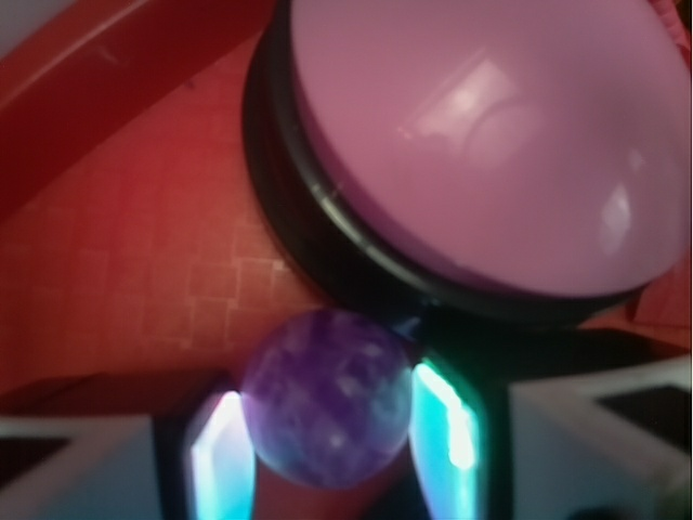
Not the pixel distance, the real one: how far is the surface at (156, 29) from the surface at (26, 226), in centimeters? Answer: 5.2
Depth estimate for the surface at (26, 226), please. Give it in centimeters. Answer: 7.5
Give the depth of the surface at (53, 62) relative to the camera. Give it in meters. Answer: 0.060
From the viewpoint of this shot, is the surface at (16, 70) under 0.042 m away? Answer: Nope.
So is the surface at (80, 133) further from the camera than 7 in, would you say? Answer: Nope.
